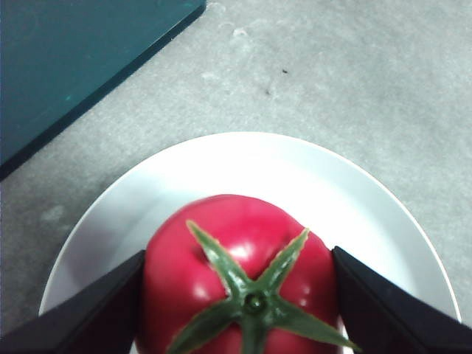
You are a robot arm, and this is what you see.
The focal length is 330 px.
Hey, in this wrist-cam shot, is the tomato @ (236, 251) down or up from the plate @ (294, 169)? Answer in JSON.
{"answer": "down"}

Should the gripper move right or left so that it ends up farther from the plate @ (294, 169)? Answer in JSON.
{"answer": "left"}

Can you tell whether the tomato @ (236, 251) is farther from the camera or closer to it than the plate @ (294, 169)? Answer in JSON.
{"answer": "closer"}

